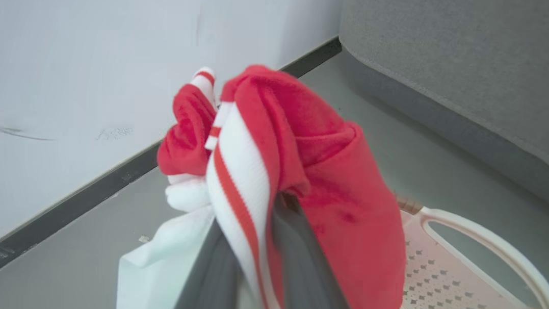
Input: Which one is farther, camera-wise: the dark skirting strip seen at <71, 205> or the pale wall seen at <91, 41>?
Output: dark skirting strip
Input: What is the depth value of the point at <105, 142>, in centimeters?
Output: 41.2
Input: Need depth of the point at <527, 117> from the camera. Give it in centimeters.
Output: 27.2
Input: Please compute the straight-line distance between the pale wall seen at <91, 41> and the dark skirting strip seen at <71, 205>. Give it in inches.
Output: 11.7
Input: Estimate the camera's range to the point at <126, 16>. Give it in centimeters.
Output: 31.9
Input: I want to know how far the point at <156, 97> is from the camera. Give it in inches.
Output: 16.8
